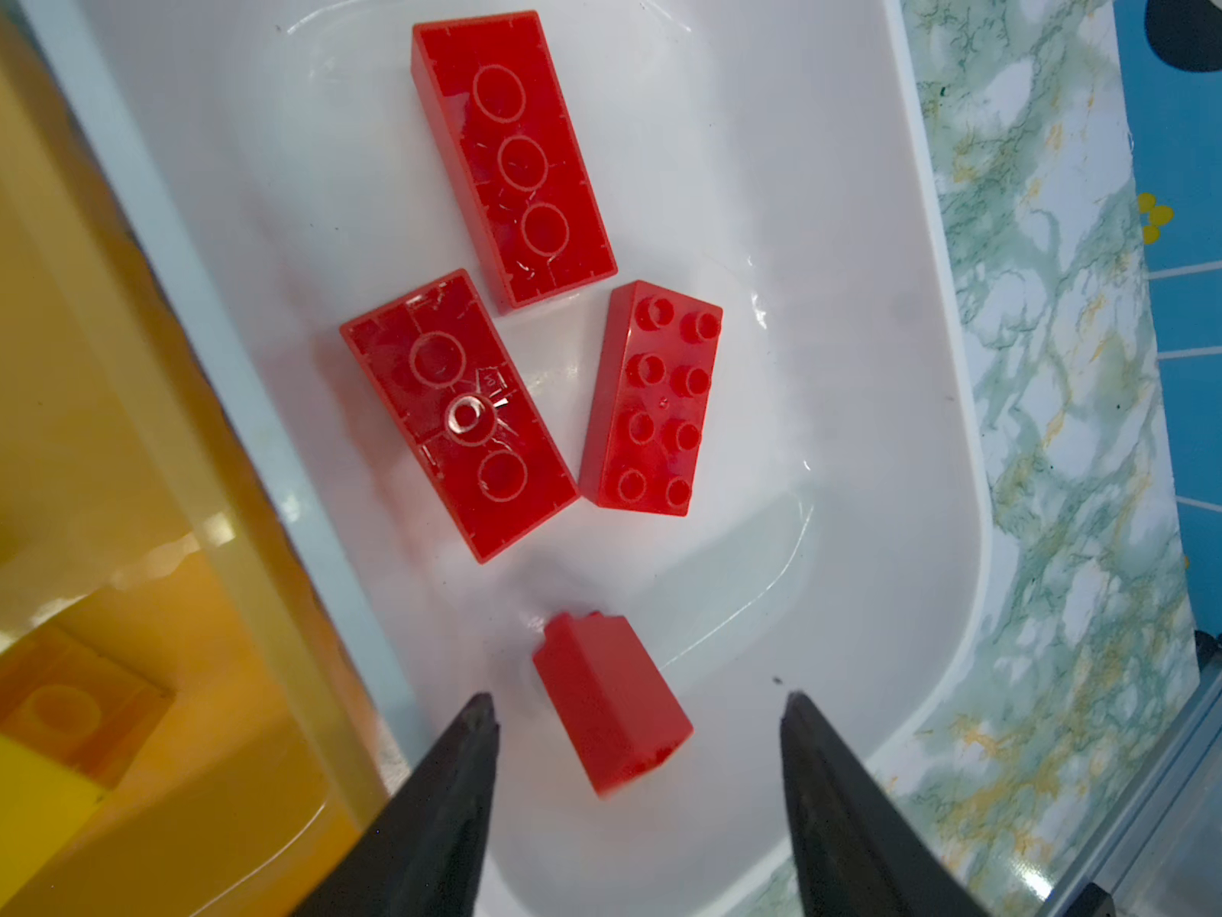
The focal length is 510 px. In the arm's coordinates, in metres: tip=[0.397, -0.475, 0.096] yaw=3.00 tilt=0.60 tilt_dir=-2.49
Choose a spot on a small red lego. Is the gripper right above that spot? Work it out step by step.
Small red lego: at (429, 351)
Spot straight below the gripper: (525, 591)
Gap right in the image ~ -0.028 m
Gap up in the image ~ 0.067 m
Image right, in the arm's axes = (cos(yaw), sin(yaw)) = (cos(3.00), sin(3.00)) = (-0.990, 0.141)
Image up, in the arm's axes = (-sin(yaw), cos(yaw)) = (-0.141, -0.990)
Move = gap right * image right + gap up * image up = -0.028 * (-0.990, 0.141) + 0.067 * (-0.141, -0.990) = (0.018, -0.070) m
New position = tip + move = (0.397, -0.475) + (0.018, -0.070) = (0.415, -0.545) m
Length of the move = sqrt(0.018**2 + (-0.070)**2) = 0.072 m
Lined up (within 0.02 m)? 0.072 >= 0.02, so no
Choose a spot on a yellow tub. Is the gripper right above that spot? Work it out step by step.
Yellow tub: at (67, 498)
Spot straight below the gripper: (525, 591)
Gap right in the image ~ -0.102 m
Gap up in the image ~ 0.036 m
Image right, in the arm's axes = (cos(yaw), sin(yaw)) = (cos(3.00), sin(3.00)) = (-0.990, 0.141)
Image up, in the arm's axes = (-sin(yaw), cos(yaw)) = (-0.141, -0.990)
Move = gap right * image right + gap up * image up = -0.102 * (-0.990, 0.141) + 0.036 * (-0.141, -0.990) = (0.096, -0.050) m
New position = tip + move = (0.397, -0.475) + (0.096, -0.050) = (0.493, -0.525) m
Length of the move = sqrt(0.096**2 + (-0.050)**2) = 0.108 m
Lined up (within 0.02 m)? 0.108 >= 0.02, so no
